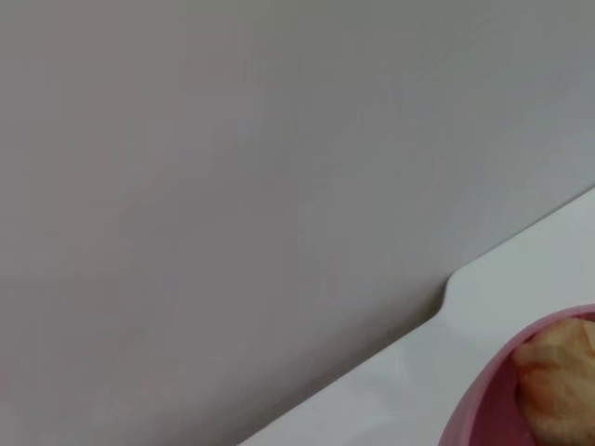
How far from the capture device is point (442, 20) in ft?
0.981

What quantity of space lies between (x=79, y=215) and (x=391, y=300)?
0.858 ft

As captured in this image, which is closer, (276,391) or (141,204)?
(141,204)

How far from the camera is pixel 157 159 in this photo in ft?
0.756

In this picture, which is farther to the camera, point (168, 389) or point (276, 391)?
point (276, 391)

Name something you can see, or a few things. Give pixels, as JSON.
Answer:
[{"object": "bread", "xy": [562, 386]}]

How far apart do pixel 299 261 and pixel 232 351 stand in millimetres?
65

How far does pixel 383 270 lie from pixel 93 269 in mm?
213

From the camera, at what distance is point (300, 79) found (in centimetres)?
25.6

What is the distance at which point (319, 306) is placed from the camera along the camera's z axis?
36.3cm

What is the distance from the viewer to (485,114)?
375 mm

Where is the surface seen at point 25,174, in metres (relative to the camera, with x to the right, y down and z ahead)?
(-0.093, -0.018, 0.200)

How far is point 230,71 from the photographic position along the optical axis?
231 mm

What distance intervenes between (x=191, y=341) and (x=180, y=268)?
0.173 ft

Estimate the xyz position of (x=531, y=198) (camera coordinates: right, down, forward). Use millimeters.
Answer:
(205, -23, 489)

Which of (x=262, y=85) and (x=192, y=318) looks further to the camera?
(x=192, y=318)

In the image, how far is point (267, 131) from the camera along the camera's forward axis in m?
0.260

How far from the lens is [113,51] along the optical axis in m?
0.197
